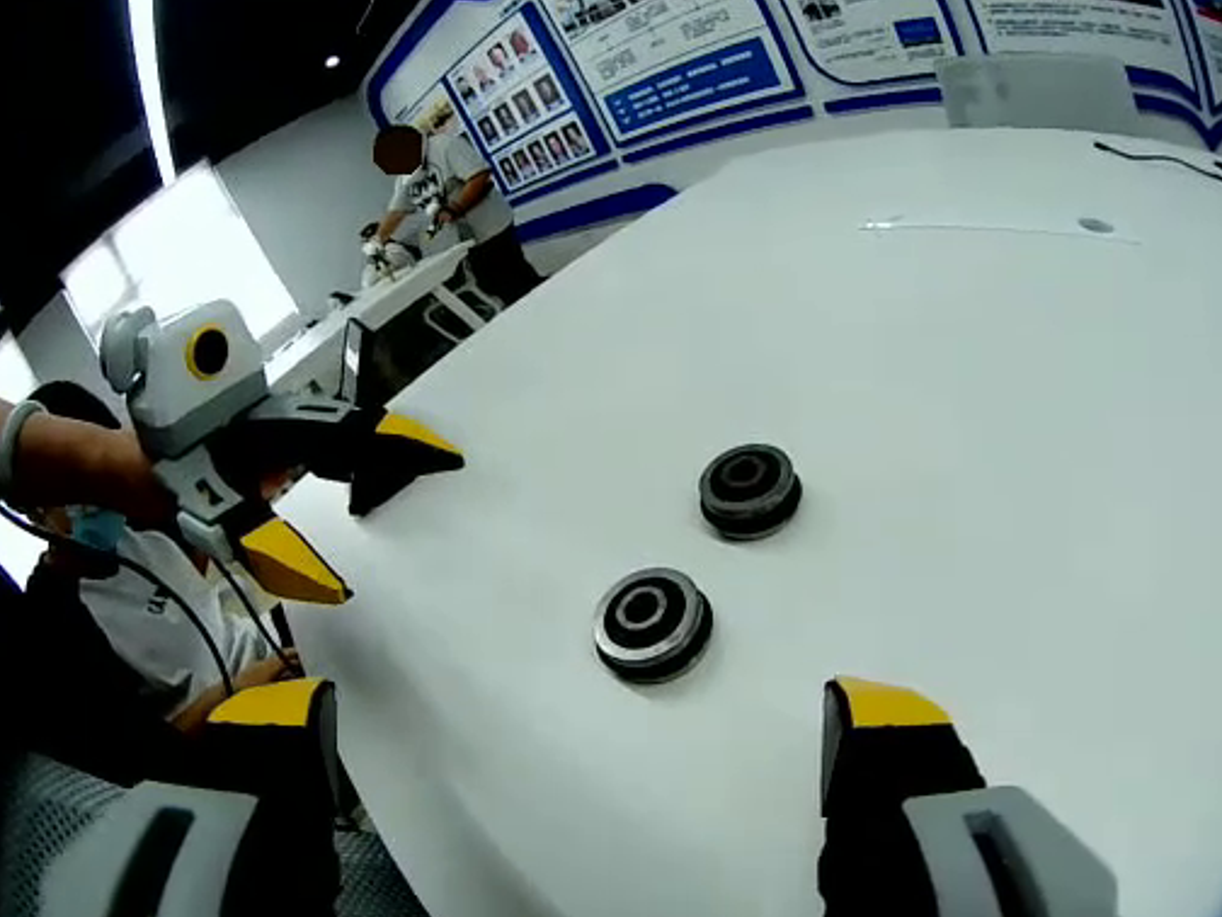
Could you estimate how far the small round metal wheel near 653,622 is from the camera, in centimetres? ~17.0 centimetres
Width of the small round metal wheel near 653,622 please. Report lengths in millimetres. ~41 millimetres
